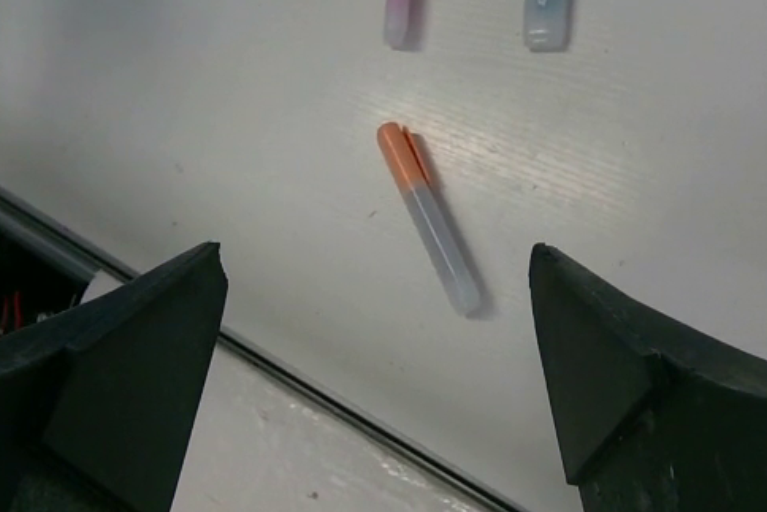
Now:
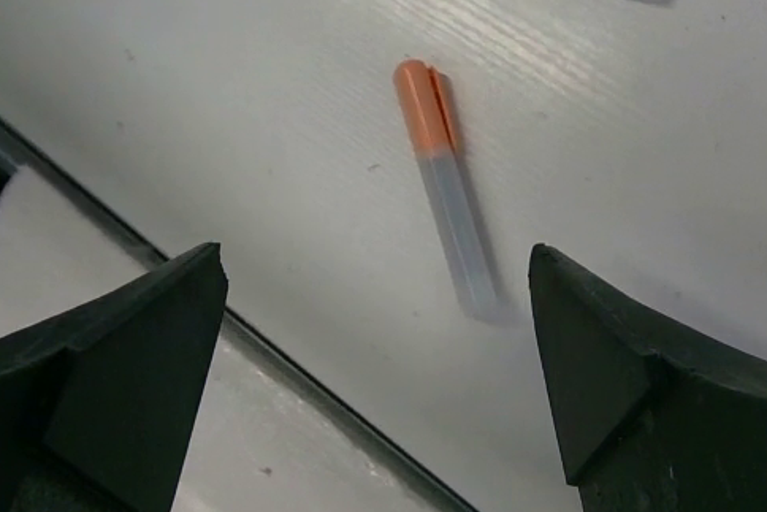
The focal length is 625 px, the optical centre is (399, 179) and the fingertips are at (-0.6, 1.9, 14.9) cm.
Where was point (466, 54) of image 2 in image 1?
[429, 114]
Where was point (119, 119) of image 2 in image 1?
[173, 220]
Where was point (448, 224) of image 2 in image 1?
[433, 241]
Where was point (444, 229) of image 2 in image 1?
[431, 246]
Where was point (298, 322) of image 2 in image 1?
[326, 356]
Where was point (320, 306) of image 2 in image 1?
[343, 338]
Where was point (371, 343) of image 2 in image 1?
[388, 360]
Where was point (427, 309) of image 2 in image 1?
[429, 320]
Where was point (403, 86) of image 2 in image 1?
[383, 143]
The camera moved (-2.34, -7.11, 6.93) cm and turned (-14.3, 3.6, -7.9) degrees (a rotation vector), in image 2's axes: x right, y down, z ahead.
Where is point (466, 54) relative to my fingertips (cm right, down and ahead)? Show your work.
Same point in image 1: (429, 114)
Lens distortion: small
With the camera's turn undone = (429, 114) rotated by (14.3, -3.6, 7.9) degrees = (411, -48)
Shift in y = -48 - 54 = -102 px
Pixels from centre = -48 - 179 = -227 px
Depth = (focal length × move down - pixels from centre × move ahead) / shift = (625 × (-7.11) - (-227) × 6.93) / (-102) = (-4443.75 - (-1573.11)) / (-102) = -2870.64 / (-102) = 28.1 cm
Right of the camera = (x - centre x) × depth / focal length = (466 - 399) × 28.1 / 625 = 3.0 cm
Down from the camera = (y - centre y) × depth / focal length = (54 - 179) × 28.1 / 625 = -5.6 cm
Offset = (right, down, depth) - fingertips = (3.0, -5.6, 28.1) - (-0.6, 1.9, 14.9) = (3.6, -7.5, 13.2) cm
Would closing now pinch that exact spot? no
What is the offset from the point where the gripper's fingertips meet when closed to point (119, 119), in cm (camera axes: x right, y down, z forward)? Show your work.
Same point in image 1: (173, 220)
Lens distortion: small
With the camera's turn undone = (173, 220) rotated by (14.3, -3.6, 7.9) degrees = (129, 26)
Shift in y = 26 - 119 = -93 px
Pixels from centre = 26 - 179 = -153 px
Depth = (focal length × move down - pixels from centre × move ahead) / shift = (625 × (-7.11) - (-153) × 6.93) / (-93) = (-4443.75 - (-1060.29)) / (-93) = -3383.46 / (-93) = 36.4 cm
Right of the camera = (x - centre x) × depth / focal length = (119 - 399) × 36.4 / 625 = -16.3 cm
Down from the camera = (y - centre y) × depth / focal length = (119 - 179) × 36.4 / 625 = -3.5 cm
Offset = (right, down, depth) - fingertips = (-16.3, -3.5, 36.4) - (-0.6, 1.9, 14.9) = (-15.7, -5.4, 21.5) cm
Would closing now pinch that exact spot? no
